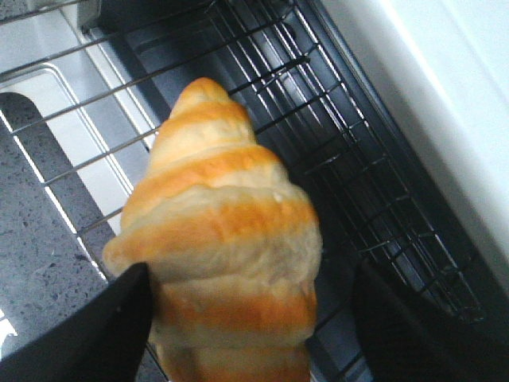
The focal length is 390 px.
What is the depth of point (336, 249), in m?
0.25
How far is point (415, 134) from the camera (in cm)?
14.8
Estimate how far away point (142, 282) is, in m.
0.10
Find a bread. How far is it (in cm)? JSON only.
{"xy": [225, 234], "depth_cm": 11.9}
